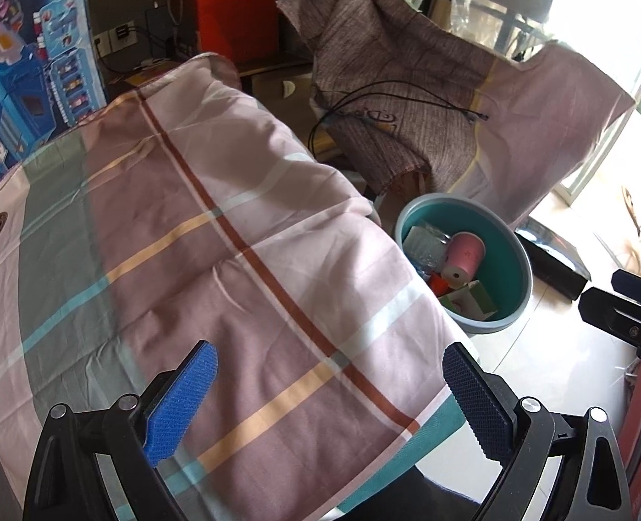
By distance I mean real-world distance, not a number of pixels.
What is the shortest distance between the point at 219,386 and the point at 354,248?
0.164 metres

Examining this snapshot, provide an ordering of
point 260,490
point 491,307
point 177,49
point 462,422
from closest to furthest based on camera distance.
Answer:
point 260,490
point 462,422
point 491,307
point 177,49

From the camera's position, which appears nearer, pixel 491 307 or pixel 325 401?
pixel 325 401

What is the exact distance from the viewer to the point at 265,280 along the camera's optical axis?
9.33 inches

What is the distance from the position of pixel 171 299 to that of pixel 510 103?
2.378ft

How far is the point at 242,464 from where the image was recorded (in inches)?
6.23

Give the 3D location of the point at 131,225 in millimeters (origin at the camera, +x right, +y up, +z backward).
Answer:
(-219, 41, -273)

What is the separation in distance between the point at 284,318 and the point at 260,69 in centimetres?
56.8

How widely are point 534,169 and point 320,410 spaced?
65.9 cm

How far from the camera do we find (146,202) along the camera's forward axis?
0.957ft

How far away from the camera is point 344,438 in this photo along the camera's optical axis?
0.176m

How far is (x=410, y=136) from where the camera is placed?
439 millimetres

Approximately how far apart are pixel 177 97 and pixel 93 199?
222 mm

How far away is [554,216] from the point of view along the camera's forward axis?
1107mm

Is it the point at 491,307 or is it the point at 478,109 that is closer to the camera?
the point at 491,307

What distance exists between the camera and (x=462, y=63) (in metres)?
0.477

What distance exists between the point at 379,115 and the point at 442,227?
233 millimetres

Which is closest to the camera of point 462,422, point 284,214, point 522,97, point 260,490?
point 260,490

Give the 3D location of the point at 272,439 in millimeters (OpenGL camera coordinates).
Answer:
(-36, -130, -174)

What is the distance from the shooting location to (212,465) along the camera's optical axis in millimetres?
157

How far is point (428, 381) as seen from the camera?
0.203 metres

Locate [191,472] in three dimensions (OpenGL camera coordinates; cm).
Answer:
(-9.9, -15.9, -15.2)

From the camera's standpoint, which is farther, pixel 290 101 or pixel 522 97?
pixel 290 101
